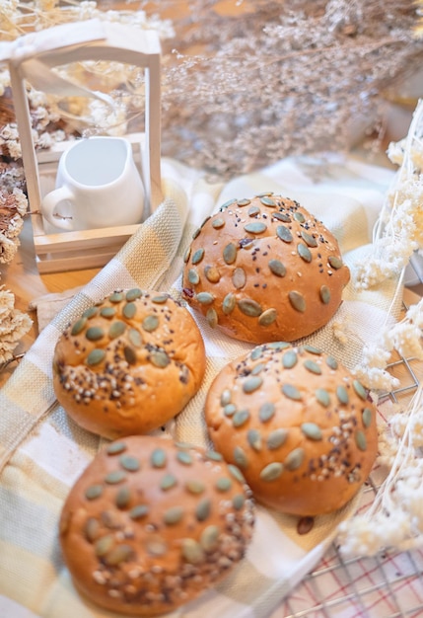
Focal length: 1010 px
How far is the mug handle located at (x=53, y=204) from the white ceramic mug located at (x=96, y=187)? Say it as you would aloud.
one inch
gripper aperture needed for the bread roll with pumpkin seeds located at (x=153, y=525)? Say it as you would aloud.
four inches
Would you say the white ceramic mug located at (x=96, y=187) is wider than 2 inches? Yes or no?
yes
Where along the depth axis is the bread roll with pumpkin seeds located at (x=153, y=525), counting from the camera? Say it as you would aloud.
twenty inches
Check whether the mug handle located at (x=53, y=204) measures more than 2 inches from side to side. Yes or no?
no
